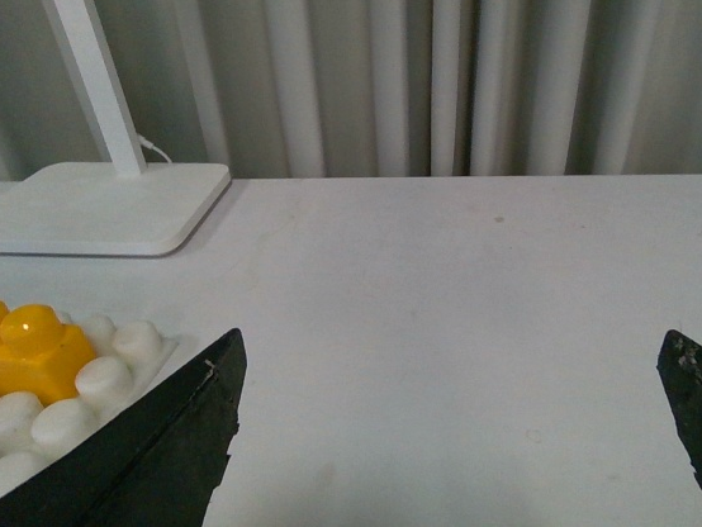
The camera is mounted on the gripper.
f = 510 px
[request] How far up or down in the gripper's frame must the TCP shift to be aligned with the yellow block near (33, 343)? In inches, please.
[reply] The gripper should go 4.8 inches down.
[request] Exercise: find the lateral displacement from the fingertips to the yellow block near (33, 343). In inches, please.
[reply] That's 8.3 inches to the left.
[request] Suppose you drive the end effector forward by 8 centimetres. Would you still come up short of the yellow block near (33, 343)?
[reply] Yep.
